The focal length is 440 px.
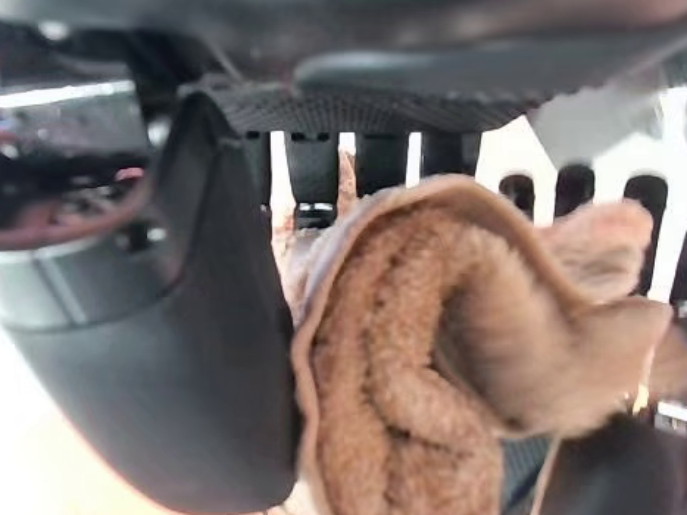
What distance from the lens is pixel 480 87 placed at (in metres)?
0.053

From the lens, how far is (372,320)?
88 mm

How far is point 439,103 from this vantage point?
92 millimetres

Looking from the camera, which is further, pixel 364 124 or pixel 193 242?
pixel 364 124

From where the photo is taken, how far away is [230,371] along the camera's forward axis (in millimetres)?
67

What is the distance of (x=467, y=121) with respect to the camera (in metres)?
0.101

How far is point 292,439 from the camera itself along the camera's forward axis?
0.086m

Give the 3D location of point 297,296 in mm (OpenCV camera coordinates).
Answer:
(-10, 8, 98)

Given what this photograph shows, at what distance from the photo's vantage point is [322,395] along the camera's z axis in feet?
0.279

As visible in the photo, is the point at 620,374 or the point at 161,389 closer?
the point at 161,389

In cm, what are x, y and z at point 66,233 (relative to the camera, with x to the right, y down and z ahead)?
(-3.0, -0.3, 4.8)

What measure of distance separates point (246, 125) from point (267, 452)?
0.214ft

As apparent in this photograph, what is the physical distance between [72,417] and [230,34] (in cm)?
5.9

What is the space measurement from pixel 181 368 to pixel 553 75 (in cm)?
5.9

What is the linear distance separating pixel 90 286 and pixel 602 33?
0.197 feet

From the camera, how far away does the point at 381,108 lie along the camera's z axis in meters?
0.090

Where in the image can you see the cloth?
[425, 374]

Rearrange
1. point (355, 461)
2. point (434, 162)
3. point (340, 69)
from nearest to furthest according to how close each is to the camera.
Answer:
point (340, 69), point (355, 461), point (434, 162)
